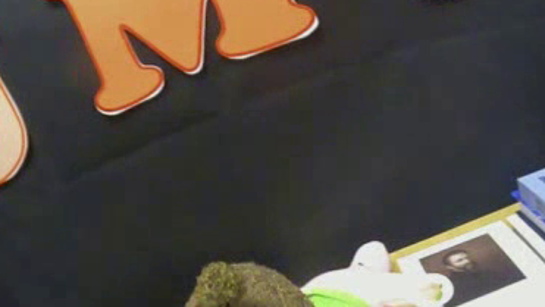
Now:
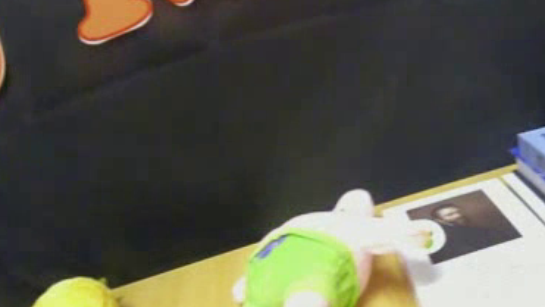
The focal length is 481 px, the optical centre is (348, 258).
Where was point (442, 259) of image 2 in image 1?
[453, 306]
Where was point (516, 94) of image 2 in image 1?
[514, 133]
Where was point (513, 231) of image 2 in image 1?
[517, 272]
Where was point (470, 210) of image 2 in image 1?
[478, 255]
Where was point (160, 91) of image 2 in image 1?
[179, 156]
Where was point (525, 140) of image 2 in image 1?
[524, 184]
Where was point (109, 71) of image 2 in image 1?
[128, 139]
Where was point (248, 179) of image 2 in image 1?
[270, 233]
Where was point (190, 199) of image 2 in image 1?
[216, 254]
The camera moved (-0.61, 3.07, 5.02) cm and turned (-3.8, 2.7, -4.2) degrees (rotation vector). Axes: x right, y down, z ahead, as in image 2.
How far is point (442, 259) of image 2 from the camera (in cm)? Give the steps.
Match in image 1: (453, 306)
Lens distortion: too large to triangulate
Depth by eye ≈ 49.7 cm
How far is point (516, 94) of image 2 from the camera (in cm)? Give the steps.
Match in image 1: (514, 133)
Lens distortion: too large to triangulate
Depth by eye ≈ 67.5 cm
